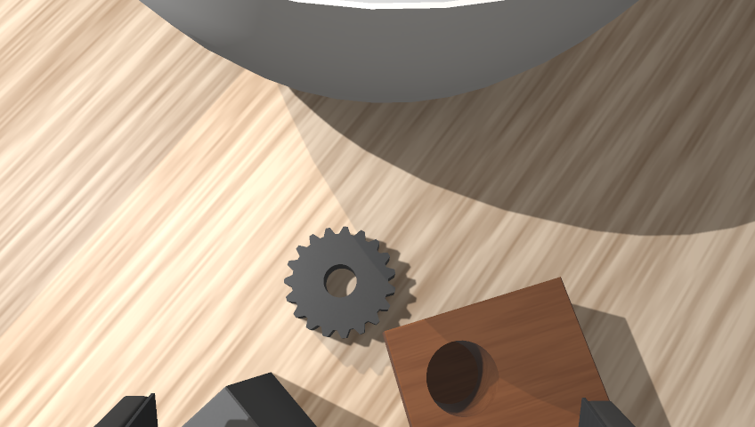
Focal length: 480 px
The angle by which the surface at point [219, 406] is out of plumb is 90°.
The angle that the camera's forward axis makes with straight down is 15°.
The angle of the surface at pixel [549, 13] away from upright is 2°.
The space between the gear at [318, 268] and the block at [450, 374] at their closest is 0.004 metres.
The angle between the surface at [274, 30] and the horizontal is 88°.
